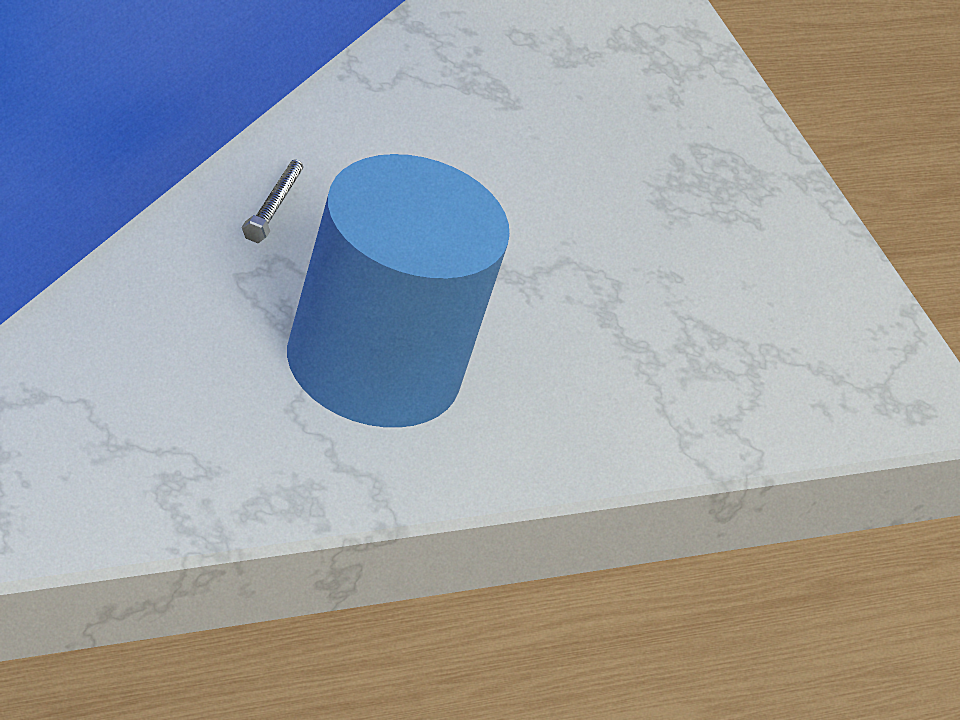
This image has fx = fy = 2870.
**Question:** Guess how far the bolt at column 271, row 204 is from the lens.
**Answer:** about 76.2 cm

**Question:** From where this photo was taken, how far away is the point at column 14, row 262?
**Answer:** about 69.5 cm

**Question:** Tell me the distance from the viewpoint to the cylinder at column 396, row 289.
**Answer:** about 68.6 cm

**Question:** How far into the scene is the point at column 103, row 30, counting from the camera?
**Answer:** about 67.1 cm

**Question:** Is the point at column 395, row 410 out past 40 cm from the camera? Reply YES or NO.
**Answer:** YES

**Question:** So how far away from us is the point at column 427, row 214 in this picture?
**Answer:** about 70.1 cm

